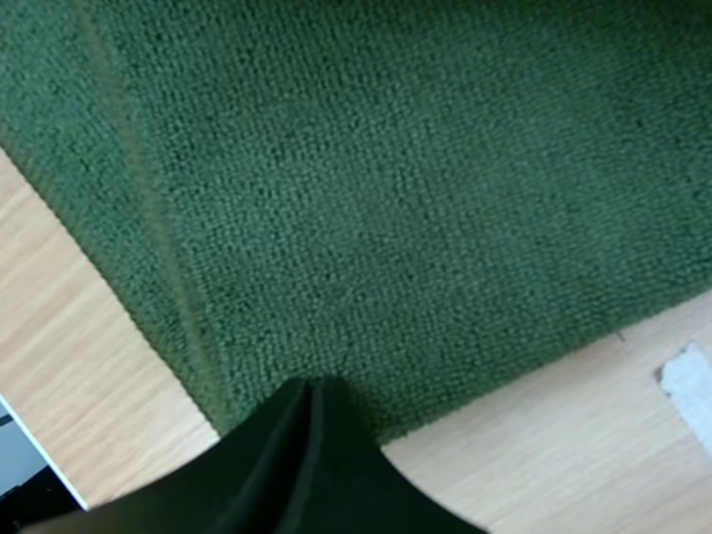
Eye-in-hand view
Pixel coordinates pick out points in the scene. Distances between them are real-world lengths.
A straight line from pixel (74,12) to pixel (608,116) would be 12.6 cm long.
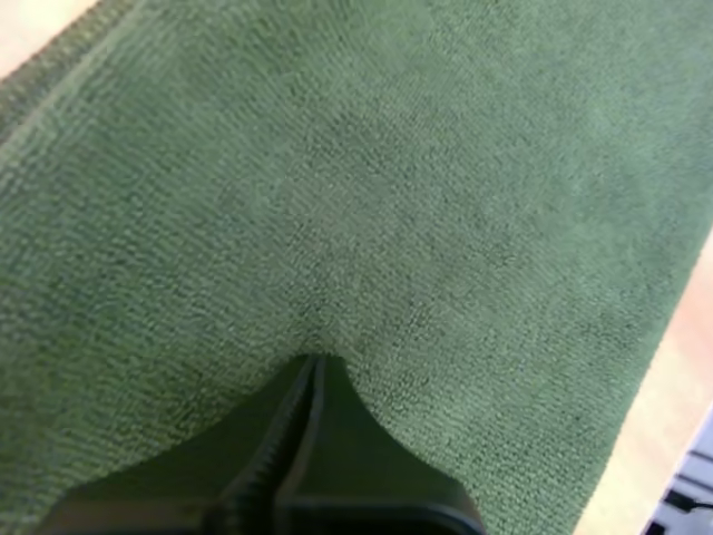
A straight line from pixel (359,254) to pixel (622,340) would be 12.2 cm long.
